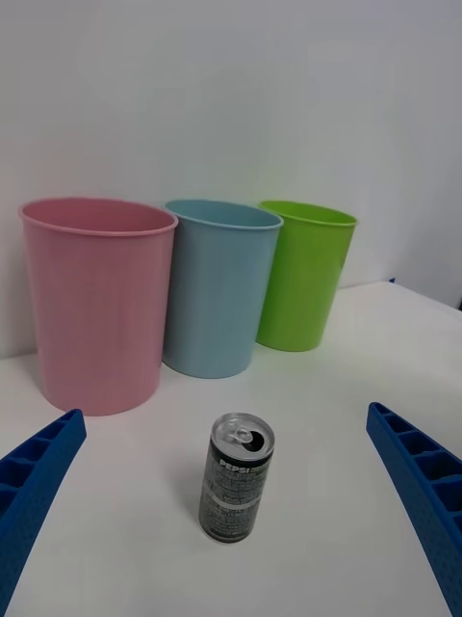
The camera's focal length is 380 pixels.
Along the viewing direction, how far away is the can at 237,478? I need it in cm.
Depth: 29.2 centimetres.
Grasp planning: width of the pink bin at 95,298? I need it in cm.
Around 14.3 centimetres, I'd say.
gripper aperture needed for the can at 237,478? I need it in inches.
Maybe 2.0 inches.
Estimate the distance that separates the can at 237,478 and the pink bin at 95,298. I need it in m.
My estimate is 0.217 metres.
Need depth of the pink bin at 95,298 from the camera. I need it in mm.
Depth: 378 millimetres.
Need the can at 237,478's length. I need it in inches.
Somewhere around 4.4 inches.
